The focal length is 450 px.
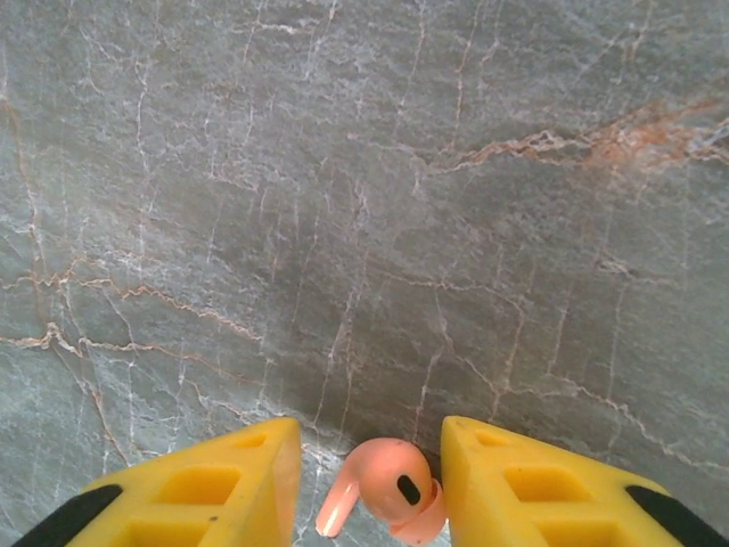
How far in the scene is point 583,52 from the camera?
76 mm

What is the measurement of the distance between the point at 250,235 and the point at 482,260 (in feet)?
0.170

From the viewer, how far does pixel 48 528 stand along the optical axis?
55 mm

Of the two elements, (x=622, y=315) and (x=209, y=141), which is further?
(x=209, y=141)

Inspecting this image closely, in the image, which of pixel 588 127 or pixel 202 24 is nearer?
pixel 588 127

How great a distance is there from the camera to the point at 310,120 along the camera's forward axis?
0.093m

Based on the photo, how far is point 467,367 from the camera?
0.295 feet

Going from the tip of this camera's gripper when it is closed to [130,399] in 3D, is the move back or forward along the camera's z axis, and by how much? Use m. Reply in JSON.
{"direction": "forward", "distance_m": 0.027}

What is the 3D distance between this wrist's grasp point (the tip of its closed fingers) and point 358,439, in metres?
0.008

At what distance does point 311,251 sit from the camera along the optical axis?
97mm

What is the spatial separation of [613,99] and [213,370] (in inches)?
4.06

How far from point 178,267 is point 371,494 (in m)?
0.069

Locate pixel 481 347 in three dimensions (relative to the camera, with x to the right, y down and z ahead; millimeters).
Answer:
(22, 15, 89)

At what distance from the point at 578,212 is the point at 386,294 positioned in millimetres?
40

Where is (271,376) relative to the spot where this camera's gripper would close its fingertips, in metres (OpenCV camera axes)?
(-0.023, -0.010, 0.012)

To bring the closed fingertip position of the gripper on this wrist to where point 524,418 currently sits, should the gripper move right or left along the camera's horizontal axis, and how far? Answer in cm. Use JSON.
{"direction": "right", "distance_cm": 3.0}

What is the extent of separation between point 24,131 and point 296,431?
4.32 inches

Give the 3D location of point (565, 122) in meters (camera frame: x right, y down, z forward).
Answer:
(0.035, -0.026, 0.078)

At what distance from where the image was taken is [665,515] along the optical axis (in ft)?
0.186

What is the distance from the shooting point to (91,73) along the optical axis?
0.110 metres

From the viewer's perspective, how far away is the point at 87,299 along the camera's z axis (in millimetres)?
120

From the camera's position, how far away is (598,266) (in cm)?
8.0

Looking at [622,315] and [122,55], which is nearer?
[622,315]

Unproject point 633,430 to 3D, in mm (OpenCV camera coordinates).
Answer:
(49, 30, 82)
